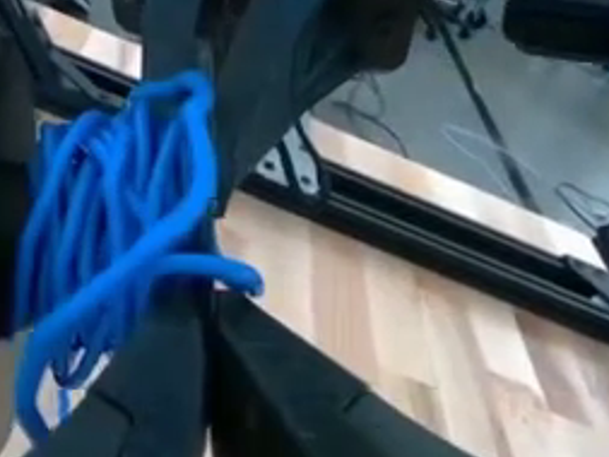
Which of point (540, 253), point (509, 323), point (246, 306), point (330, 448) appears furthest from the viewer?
point (540, 253)

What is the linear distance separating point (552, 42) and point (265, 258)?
1.161 ft

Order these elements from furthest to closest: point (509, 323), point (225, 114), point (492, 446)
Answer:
1. point (509, 323)
2. point (492, 446)
3. point (225, 114)

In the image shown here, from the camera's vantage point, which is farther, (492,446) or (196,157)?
(492,446)

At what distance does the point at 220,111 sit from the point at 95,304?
4.8 cm

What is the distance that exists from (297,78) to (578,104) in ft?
13.956

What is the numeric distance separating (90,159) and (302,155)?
0.502 m

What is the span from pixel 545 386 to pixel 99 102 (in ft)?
1.228

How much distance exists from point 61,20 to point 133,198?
2.012 ft

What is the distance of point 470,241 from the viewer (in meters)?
0.687

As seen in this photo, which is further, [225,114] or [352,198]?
[352,198]

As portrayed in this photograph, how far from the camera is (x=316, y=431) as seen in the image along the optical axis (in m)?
0.070

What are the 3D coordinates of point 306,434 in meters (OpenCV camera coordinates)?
(0.000, 0.018, 0.069)

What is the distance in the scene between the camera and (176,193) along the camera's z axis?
0.125 meters

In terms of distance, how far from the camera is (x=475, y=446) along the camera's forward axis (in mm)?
500

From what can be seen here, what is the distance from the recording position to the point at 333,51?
7.24 inches

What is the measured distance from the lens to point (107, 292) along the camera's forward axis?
0.115 m

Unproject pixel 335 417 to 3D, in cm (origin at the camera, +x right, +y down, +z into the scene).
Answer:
(0.2, 1.7, 7.3)

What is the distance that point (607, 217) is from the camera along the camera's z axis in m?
3.140

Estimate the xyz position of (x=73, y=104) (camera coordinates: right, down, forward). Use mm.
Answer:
(-172, -93, 559)

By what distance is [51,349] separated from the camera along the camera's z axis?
11.8 centimetres

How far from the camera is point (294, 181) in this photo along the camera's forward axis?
602 millimetres

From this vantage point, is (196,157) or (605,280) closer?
(196,157)
